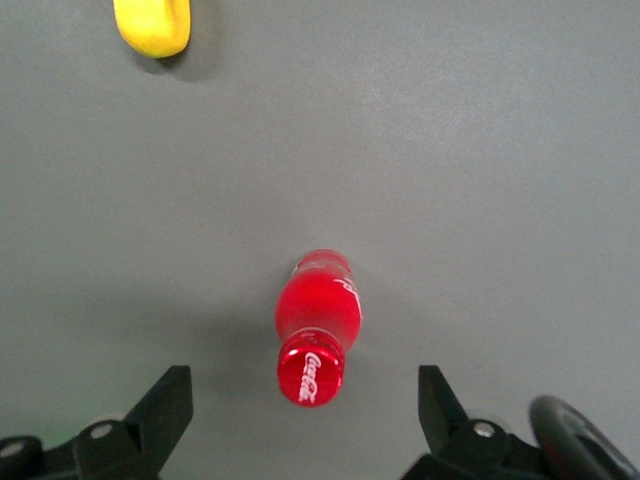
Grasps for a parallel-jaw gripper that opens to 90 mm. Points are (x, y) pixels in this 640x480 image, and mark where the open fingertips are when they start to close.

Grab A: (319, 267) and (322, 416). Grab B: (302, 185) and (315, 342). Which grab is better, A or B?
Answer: A

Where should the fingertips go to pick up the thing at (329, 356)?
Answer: [[258, 340], [366, 347]]

